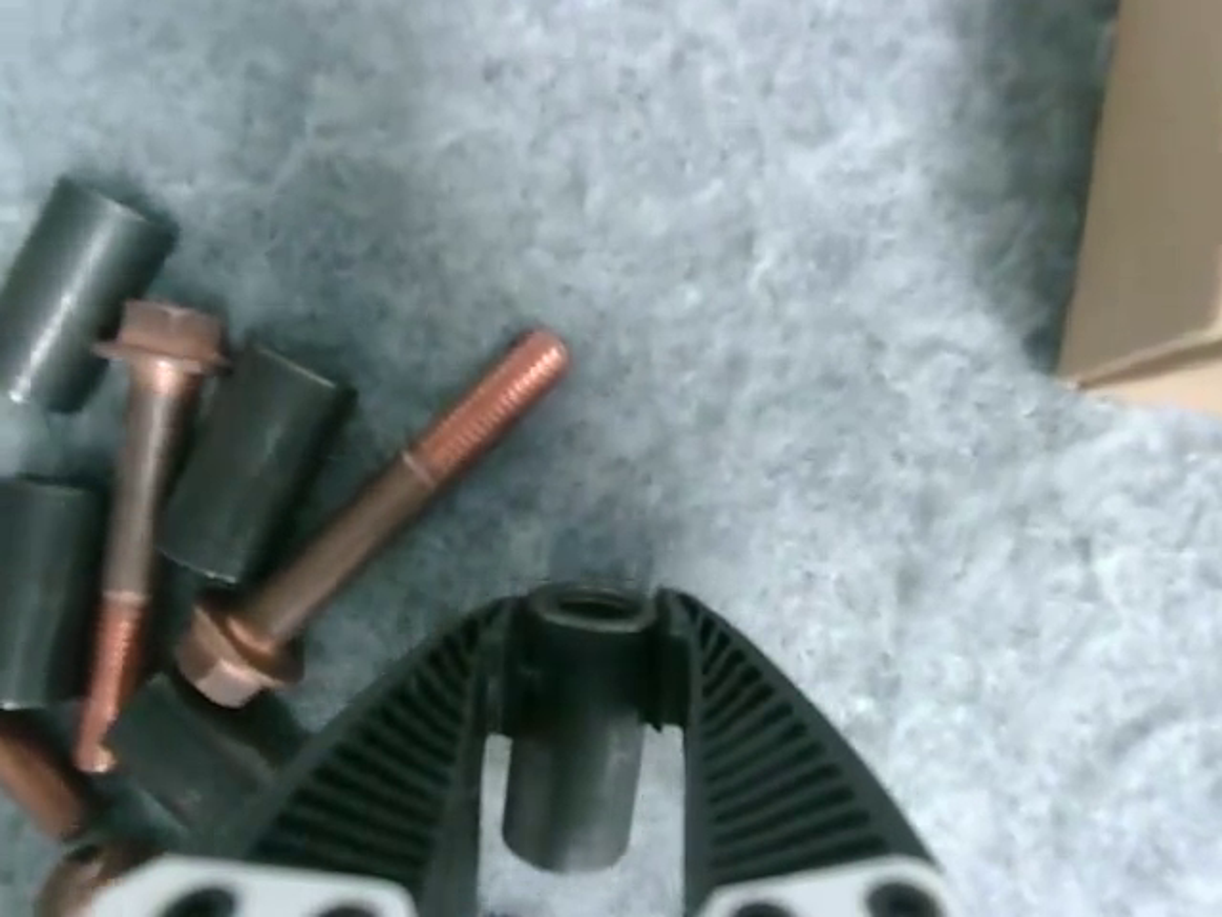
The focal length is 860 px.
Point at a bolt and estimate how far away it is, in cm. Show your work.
Location: (384, 509)
Opposite edges: (193, 685), (531, 407)
Apparent size = sqrt((531 - 193)^2 + (685 - 407)^2) = 438 px
True size: about 6.3 cm
Depth = focal length * true size / apparent size = 860 * 6.3 / 438 = 12.4 cm
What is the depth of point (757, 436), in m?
0.133
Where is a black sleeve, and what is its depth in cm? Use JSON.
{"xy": [575, 736], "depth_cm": 11.1}
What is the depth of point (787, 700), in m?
0.100
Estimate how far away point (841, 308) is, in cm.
13.3
